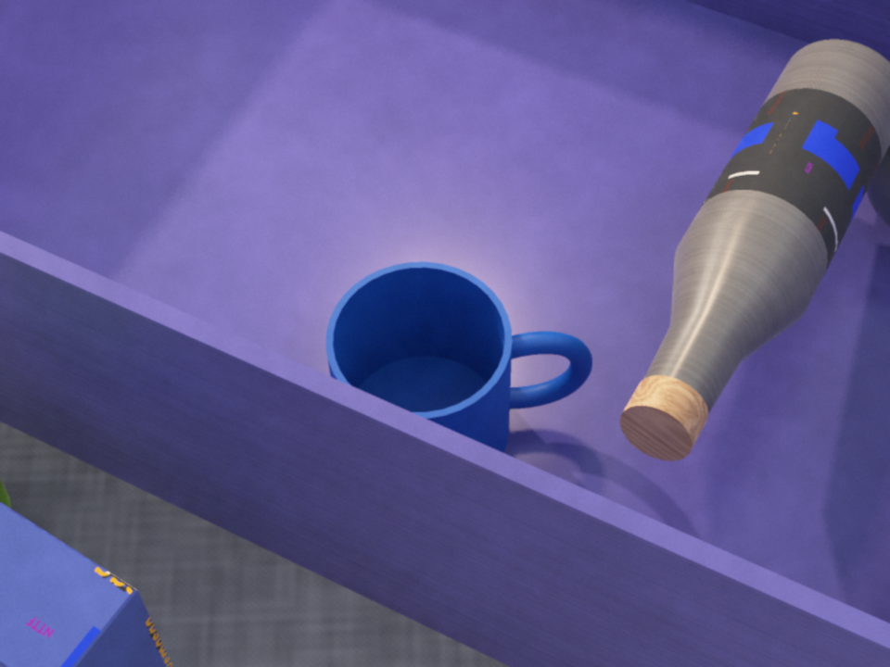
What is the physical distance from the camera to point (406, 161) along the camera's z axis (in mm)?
792

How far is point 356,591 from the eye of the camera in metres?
0.665

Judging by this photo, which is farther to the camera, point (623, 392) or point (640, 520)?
point (623, 392)

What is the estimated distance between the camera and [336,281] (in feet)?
2.468

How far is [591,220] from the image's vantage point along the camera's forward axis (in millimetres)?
769

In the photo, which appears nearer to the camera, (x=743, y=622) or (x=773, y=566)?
(x=743, y=622)

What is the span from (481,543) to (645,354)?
0.653 feet

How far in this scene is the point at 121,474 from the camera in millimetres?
692

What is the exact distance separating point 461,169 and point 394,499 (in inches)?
10.59

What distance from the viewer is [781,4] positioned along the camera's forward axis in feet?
2.690

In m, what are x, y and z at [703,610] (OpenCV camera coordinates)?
(0.087, 0.093, 0.512)

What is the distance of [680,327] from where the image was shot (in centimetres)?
60.9

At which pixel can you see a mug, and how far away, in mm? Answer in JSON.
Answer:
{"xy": [443, 349], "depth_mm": 716}

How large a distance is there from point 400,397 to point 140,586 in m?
0.145

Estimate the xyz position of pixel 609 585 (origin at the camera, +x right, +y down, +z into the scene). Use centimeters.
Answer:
(5.8, 8.8, 53.3)

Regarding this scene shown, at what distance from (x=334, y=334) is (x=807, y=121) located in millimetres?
226

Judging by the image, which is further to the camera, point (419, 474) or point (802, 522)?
point (802, 522)

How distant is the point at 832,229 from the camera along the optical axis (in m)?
0.644
